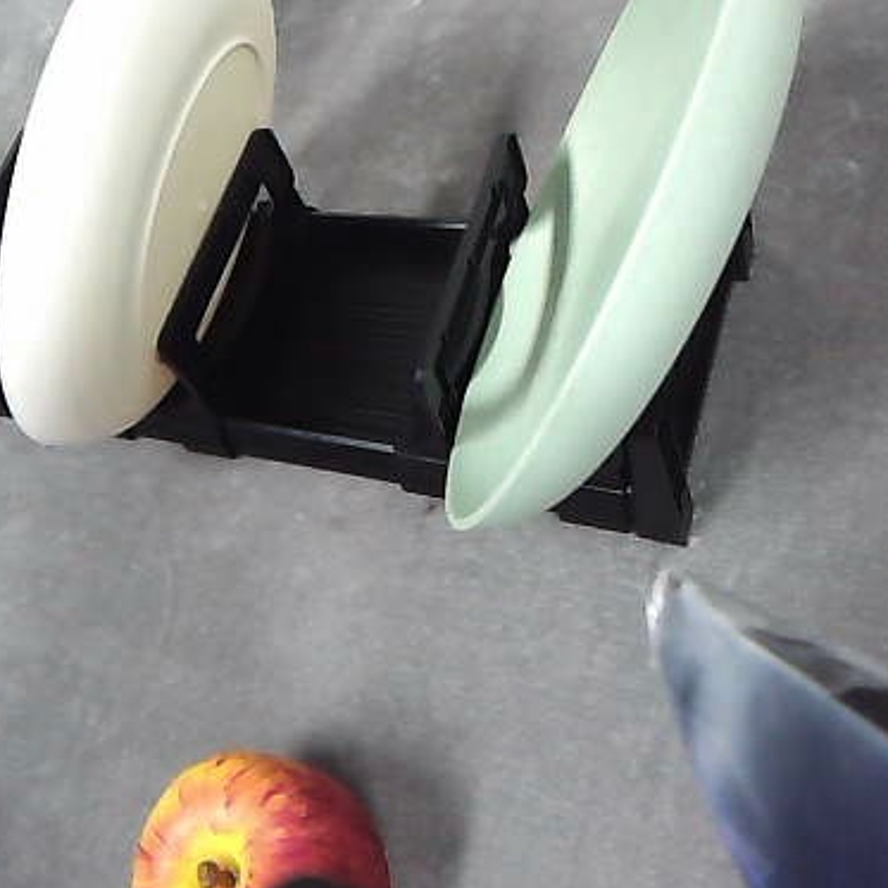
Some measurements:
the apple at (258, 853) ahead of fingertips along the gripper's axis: 0.114 meters
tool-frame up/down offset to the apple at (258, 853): down: 0.152 meters
